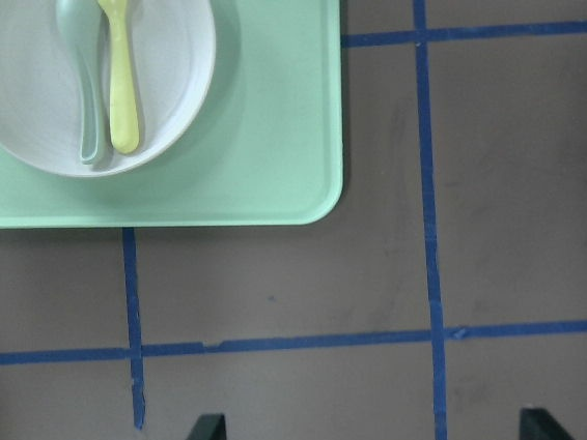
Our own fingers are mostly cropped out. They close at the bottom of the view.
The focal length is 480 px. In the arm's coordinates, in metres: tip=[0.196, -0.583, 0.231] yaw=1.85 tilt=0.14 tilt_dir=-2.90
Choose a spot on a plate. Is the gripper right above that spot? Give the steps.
Plate: at (173, 36)
Where the gripper would land: (350, 332)
Offset right in the picture ~ -0.136 m
Offset up in the picture ~ 0.238 m
Picture right, in the arm's axes = (cos(yaw), sin(yaw)) = (cos(1.85), sin(1.85)) = (-0.276, 0.961)
Picture up, in the arm's axes = (-sin(yaw), cos(yaw)) = (-0.961, -0.276)
Move = offset right * picture right + offset up * picture up = -0.136 * (-0.276, 0.961) + 0.238 * (-0.961, -0.276) = (-0.191, -0.196) m
Target = tip + move = (0.196, -0.583) + (-0.191, -0.196) = (0.005, -0.779) m
Distance to move = sqrt((-0.191)**2 + (-0.196)**2) = 0.274 m
Lined up (within 0.02 m)? 0.274 >= 0.02, so no
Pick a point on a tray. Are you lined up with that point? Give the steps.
Tray: at (256, 160)
Where the gripper would land: (350, 332)
Offset right in the picture ~ -0.073 m
Offset up in the picture ~ 0.138 m
Picture right, in the arm's axes = (cos(yaw), sin(yaw)) = (cos(1.85), sin(1.85)) = (-0.276, 0.961)
Picture up, in the arm's axes = (-sin(yaw), cos(yaw)) = (-0.961, -0.276)
Move = offset right * picture right + offset up * picture up = -0.073 * (-0.276, 0.961) + 0.138 * (-0.961, -0.276) = (-0.112, -0.108) m
Target = tip + move = (0.196, -0.583) + (-0.112, -0.108) = (0.084, -0.691) m
Distance to move = sqrt((-0.112)**2 + (-0.108)**2) = 0.156 m
Lined up (within 0.02 m)? 0.156 >= 0.02, so no
